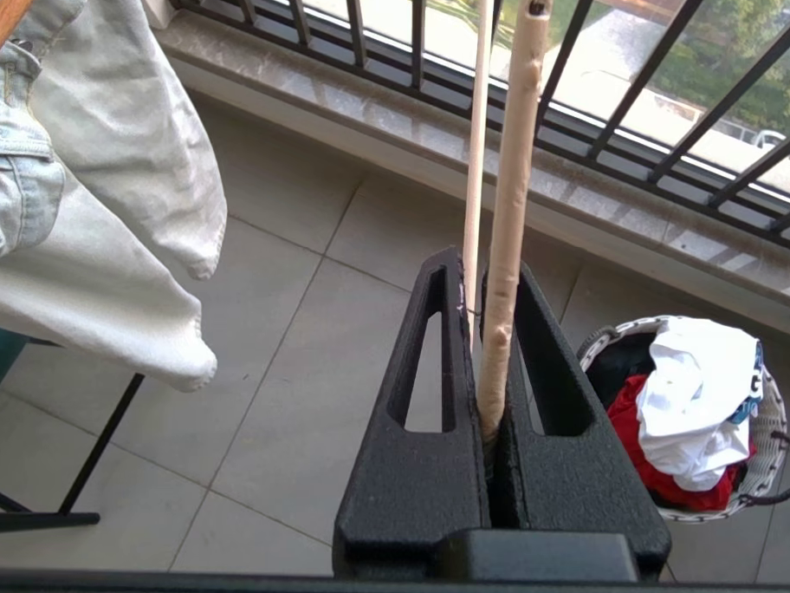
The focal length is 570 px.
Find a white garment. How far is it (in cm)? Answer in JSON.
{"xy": [696, 391], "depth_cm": 94.8}
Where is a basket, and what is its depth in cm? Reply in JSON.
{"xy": [773, 440], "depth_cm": 102.1}
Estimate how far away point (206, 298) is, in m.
1.374
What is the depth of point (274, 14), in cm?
123.4
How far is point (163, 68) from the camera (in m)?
0.650
